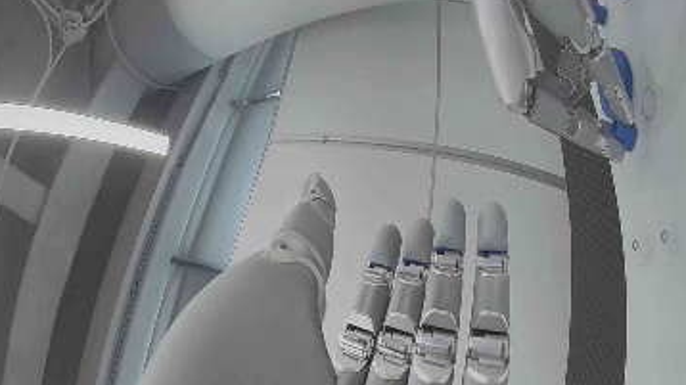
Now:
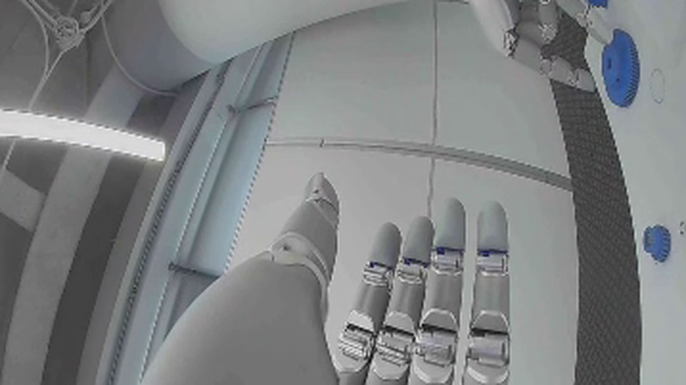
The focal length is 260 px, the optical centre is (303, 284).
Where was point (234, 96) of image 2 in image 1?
[237, 91]
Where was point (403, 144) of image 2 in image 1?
[405, 143]
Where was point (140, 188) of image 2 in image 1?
[143, 183]
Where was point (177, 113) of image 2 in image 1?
[179, 108]
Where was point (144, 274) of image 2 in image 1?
[146, 268]
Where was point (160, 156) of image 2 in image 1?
[163, 150]
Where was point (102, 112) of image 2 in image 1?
[105, 106]
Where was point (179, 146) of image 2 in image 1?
[181, 141]
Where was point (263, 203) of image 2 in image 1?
[266, 199]
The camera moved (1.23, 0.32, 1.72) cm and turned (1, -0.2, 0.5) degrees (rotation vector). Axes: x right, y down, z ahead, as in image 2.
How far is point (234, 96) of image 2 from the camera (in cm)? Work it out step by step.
Match in image 1: (237, 91)
Lens distortion: too large to triangulate
Estimated depth ≈ 180.6 cm
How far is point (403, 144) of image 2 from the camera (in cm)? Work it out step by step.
Match in image 1: (405, 143)
Lens distortion: too large to triangulate
Estimated depth ≈ 95.3 cm
